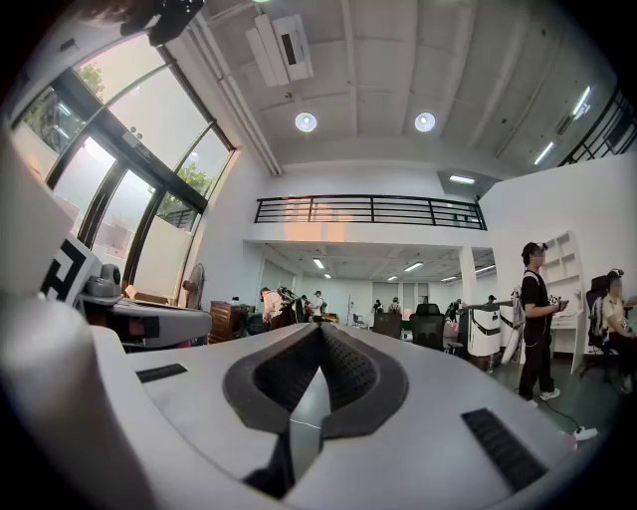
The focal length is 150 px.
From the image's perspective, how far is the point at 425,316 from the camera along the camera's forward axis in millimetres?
1781

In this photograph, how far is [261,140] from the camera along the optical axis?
3.40 m

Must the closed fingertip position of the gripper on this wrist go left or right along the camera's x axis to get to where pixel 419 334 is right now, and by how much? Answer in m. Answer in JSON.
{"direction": "right", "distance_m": 1.381}

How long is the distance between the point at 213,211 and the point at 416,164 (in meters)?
5.27

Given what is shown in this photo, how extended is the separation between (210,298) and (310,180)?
151.85 inches

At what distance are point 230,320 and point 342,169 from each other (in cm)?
451.4

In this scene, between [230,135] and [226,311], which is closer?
[226,311]

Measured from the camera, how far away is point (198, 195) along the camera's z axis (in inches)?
97.99

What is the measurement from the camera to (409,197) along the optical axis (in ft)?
10.81

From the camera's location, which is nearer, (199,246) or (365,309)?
(199,246)

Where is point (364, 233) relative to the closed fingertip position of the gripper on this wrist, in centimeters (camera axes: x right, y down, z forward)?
(95.7, -40.4, 300.0)

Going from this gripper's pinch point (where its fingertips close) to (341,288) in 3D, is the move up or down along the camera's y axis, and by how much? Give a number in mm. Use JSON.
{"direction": "down", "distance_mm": 1704}

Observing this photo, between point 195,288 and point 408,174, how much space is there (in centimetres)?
569.6

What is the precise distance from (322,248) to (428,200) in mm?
3007

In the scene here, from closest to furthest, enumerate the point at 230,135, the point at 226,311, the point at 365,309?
1. the point at 226,311
2. the point at 230,135
3. the point at 365,309

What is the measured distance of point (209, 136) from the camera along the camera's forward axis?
268.9 cm

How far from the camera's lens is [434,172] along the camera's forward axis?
3546mm

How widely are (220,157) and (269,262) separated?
3.62 meters

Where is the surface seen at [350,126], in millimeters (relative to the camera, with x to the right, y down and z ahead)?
(945, -3773, 3795)

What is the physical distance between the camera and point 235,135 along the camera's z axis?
3.03 metres

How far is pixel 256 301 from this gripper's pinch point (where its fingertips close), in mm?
4679

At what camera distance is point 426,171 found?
3.60m

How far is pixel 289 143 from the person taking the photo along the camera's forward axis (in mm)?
4470

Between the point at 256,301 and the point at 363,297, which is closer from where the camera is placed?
the point at 256,301

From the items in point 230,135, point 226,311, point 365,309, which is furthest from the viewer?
point 365,309

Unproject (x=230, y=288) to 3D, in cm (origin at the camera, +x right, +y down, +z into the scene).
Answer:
(-210.2, 90.0, 321.0)

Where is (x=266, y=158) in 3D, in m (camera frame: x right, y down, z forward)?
(-1.575, -2.692, 3.934)
